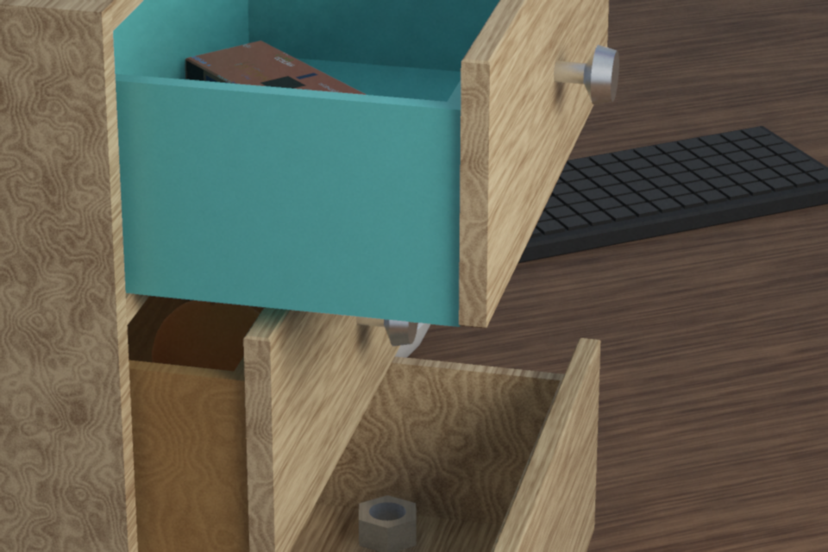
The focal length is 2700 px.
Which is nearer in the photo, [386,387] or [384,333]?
[384,333]

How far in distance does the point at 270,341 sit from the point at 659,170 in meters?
0.881

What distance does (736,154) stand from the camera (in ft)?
6.706

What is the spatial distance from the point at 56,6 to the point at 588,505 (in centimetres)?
51.8

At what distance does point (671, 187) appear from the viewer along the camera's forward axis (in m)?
1.986

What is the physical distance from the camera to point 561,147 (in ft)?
4.261

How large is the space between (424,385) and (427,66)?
0.621 feet

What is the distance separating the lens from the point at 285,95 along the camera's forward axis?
1129mm

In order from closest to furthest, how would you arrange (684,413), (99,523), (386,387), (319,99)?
(319,99) < (99,523) < (386,387) < (684,413)

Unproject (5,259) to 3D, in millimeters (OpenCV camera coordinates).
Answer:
(-177, -7, 1168)

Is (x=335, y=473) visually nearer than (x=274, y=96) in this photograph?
No

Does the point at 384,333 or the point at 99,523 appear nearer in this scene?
the point at 99,523

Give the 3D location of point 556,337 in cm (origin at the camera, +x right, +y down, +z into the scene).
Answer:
(9.5, 4.1, 179.6)

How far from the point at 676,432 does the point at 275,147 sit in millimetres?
597

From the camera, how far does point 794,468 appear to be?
163.2 cm

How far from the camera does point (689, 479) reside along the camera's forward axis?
161.9 centimetres

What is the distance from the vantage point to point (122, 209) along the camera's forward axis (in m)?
1.169

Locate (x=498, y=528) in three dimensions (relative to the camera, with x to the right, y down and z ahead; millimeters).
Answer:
(48, 143, 1536)

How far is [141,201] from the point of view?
1165 mm

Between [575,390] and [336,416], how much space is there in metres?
0.170

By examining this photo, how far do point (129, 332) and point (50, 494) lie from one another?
25.1 cm

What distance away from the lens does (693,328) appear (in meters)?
1.809

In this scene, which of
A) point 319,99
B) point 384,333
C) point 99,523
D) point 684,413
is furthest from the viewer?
point 684,413
